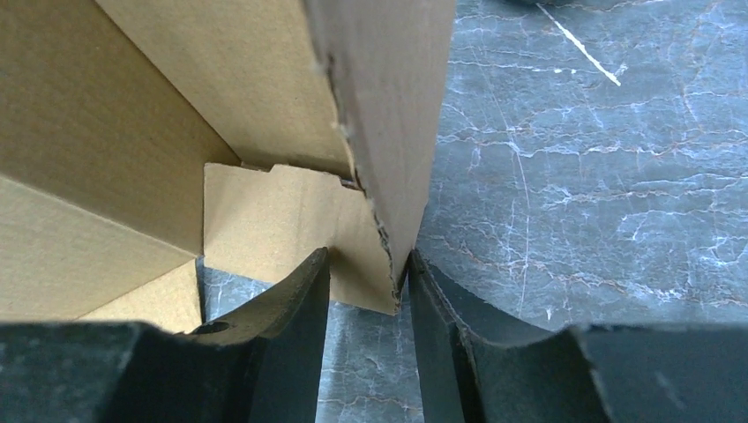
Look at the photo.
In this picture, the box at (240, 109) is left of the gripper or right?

Confirmed: left.

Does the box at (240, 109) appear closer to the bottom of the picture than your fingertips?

No.

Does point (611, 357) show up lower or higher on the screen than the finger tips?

Point (611, 357) is lower in the picture.

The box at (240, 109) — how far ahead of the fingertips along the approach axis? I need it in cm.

2.7 cm in the pointing direction.

